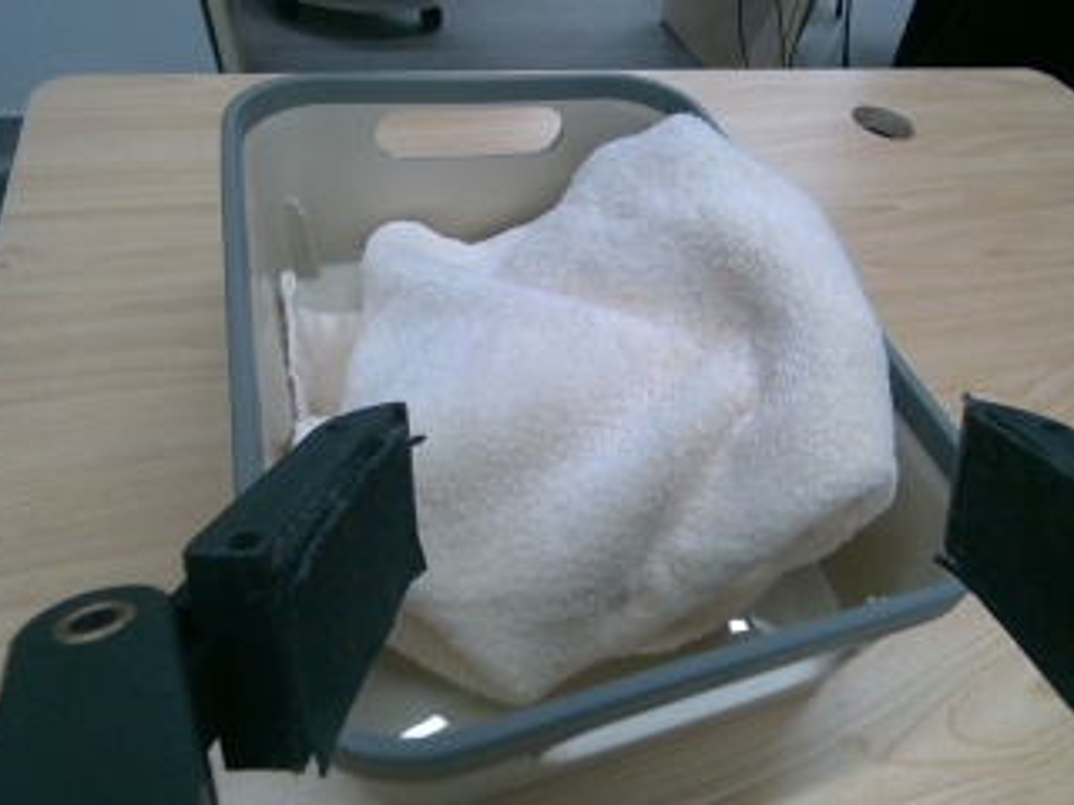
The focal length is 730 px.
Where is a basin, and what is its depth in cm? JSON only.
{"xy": [243, 253], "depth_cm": 21.8}
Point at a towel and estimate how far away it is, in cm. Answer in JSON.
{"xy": [652, 387], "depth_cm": 20.6}
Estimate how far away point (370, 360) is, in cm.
23.3
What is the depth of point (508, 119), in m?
0.466
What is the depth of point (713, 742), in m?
0.235
